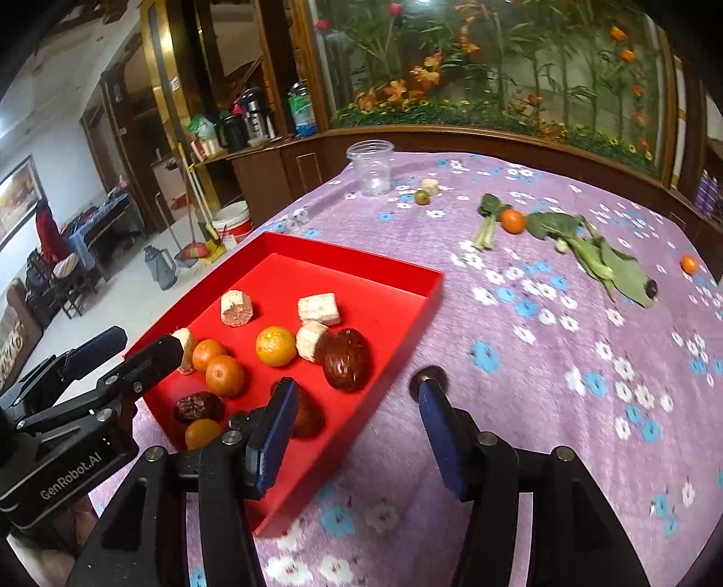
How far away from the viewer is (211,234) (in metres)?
1.897

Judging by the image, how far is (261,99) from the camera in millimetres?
1300

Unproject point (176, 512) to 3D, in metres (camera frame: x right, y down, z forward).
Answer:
(-0.051, 0.057, 0.050)

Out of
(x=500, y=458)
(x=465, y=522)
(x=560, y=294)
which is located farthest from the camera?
(x=560, y=294)

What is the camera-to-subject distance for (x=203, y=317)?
28.1 cm

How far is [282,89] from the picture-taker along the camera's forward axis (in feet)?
3.678

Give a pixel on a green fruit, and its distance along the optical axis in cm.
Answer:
(422, 197), 38.2 cm

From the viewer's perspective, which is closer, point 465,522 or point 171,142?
point 465,522

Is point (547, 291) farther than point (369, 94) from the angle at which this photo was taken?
No

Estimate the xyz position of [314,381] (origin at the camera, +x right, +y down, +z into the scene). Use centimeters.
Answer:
(-3.3, 5.4, 20.7)

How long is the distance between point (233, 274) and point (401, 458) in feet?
0.897

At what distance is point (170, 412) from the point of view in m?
0.196

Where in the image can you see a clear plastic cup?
(371,167)

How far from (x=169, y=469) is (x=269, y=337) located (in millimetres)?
152

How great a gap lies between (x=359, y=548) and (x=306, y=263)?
28.6 cm

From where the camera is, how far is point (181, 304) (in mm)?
262

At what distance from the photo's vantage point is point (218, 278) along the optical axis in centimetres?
29.4

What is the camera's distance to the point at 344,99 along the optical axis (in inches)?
44.42

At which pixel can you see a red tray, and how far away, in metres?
(352, 264), 0.280 metres

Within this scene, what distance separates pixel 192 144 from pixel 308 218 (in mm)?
1807

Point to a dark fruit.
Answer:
[651, 288]
